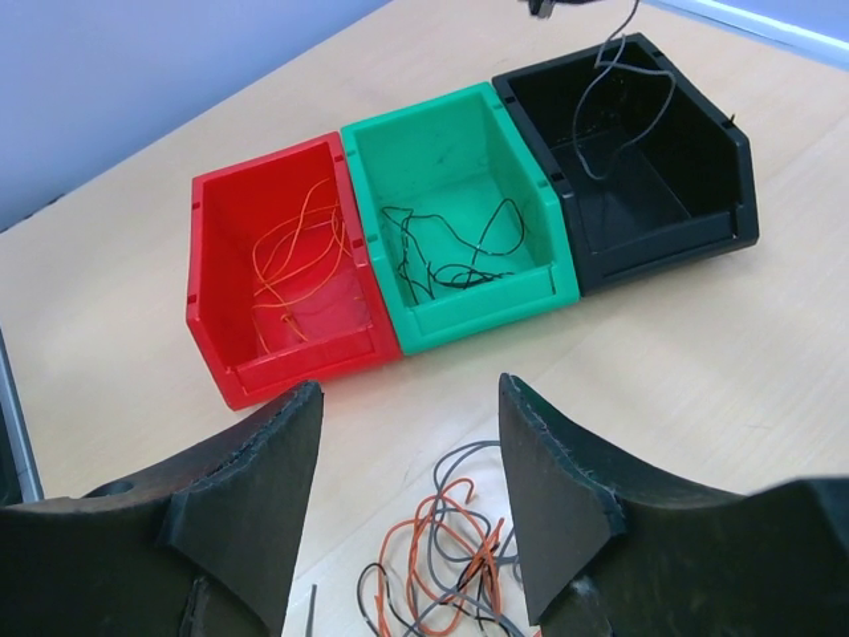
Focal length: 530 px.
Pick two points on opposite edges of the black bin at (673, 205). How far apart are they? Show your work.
Real size ≈ 12.2 cm
Edge pixels: (553, 182), (737, 126)
Apparent size = √((737 - 553)² + (182 - 126)²) = 192 px
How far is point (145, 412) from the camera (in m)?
0.39
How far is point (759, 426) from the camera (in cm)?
29.7
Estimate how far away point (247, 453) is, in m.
0.09
